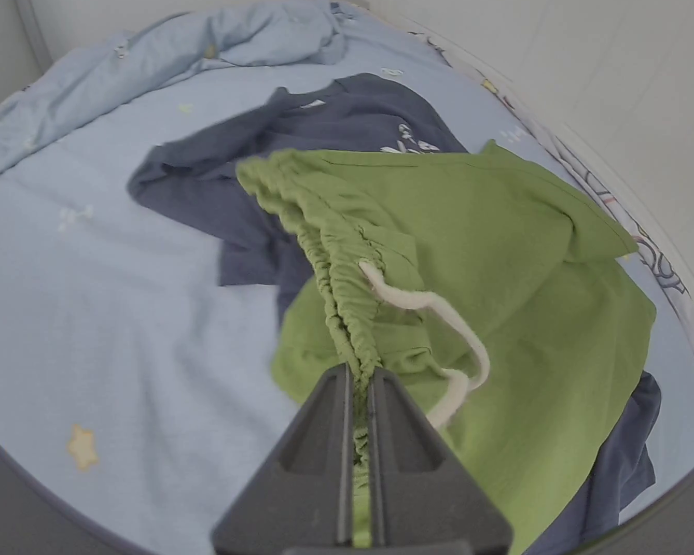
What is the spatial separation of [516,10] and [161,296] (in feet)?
2.190

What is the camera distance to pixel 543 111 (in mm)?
340

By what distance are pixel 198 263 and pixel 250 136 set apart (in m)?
0.137

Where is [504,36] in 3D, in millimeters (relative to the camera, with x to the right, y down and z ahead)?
(303, -446, 333)

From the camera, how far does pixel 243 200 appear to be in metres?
0.223

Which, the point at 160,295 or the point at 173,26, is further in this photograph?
the point at 173,26

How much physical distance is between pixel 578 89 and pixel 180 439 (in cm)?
62.1

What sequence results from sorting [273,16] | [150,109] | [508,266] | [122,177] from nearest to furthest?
[508,266] → [122,177] → [150,109] → [273,16]

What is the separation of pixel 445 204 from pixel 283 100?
0.219 meters

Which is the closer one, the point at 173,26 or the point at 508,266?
the point at 508,266

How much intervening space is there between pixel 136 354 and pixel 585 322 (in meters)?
0.355

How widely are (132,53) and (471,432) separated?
2.227 feet

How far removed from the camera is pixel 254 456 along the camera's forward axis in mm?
157

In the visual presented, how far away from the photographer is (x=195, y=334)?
18.7 cm

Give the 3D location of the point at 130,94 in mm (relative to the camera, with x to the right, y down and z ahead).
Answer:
(-377, -293, 313)

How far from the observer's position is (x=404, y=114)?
29.3 cm

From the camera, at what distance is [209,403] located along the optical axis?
16.8 cm

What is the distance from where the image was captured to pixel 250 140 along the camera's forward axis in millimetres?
244

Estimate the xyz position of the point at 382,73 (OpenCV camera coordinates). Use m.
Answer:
(0.062, -0.360, 0.390)

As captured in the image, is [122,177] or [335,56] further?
[335,56]

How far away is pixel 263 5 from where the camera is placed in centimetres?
34.9

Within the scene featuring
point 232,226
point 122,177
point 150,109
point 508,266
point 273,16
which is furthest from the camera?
point 273,16

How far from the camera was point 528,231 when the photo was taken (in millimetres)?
199
